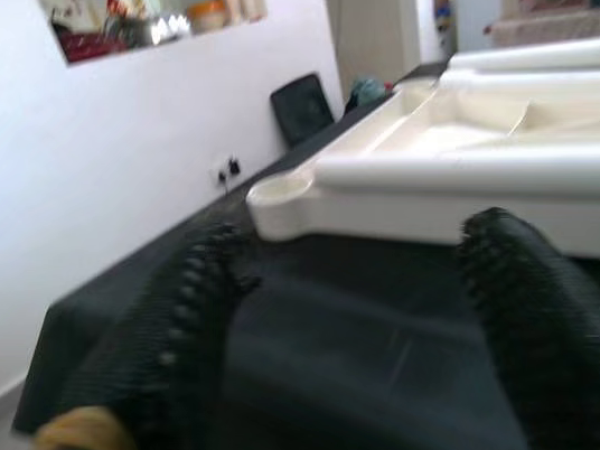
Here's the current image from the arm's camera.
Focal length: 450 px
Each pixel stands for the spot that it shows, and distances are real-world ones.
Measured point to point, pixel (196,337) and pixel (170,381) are 0.7 cm apart.
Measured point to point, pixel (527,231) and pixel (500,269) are 0.9 cm apart.
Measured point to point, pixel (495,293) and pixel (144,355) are 6.0 cm apart.
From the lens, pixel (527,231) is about 8.2 cm away.
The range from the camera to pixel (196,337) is 7.2 cm.
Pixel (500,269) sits 8.0 cm from the camera.
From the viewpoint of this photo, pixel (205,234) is 8.8 cm away.
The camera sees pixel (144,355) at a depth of 6.9 cm.
